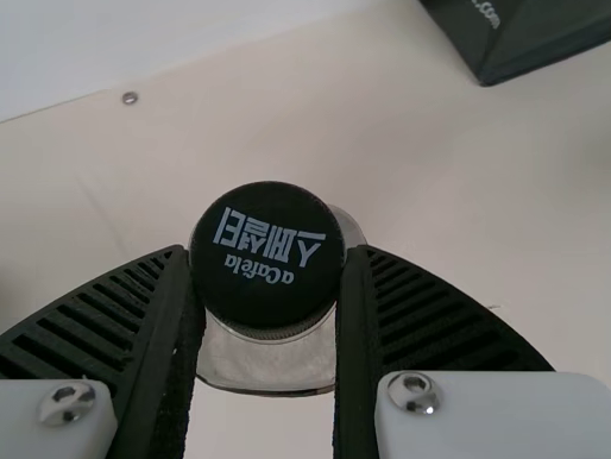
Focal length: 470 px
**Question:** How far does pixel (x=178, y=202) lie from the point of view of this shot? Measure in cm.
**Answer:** I'd say 39.1cm.

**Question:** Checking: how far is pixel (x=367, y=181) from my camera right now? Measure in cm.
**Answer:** Roughly 40.4cm from the viewpoint.

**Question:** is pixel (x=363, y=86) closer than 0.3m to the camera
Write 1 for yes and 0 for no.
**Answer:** 0

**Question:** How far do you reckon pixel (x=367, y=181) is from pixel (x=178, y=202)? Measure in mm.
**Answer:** About 163mm apart.

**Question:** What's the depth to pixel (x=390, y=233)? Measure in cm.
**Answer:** Pixel (x=390, y=233) sits about 38.8cm away.

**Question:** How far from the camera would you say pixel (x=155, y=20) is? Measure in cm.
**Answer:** Approximately 38.5cm.

